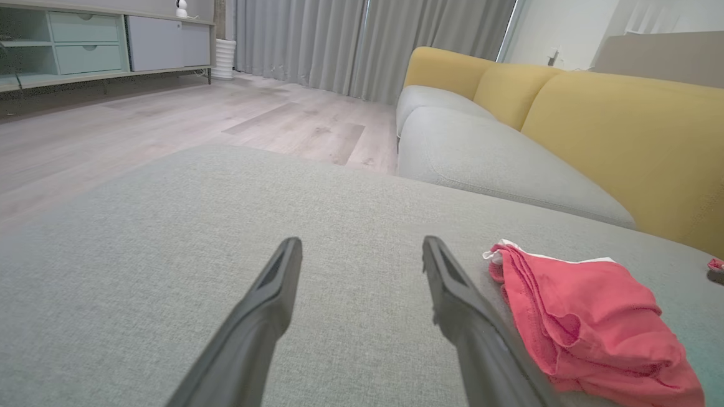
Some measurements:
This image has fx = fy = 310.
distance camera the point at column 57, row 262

9.4 inches.

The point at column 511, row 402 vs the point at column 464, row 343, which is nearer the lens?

The point at column 511, row 402.

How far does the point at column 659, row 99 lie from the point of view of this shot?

32.9 inches.

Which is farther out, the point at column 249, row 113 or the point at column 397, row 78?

The point at column 397, row 78.

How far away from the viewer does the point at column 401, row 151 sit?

53.9 inches.

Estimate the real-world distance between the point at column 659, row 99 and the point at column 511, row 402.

46.1 inches.

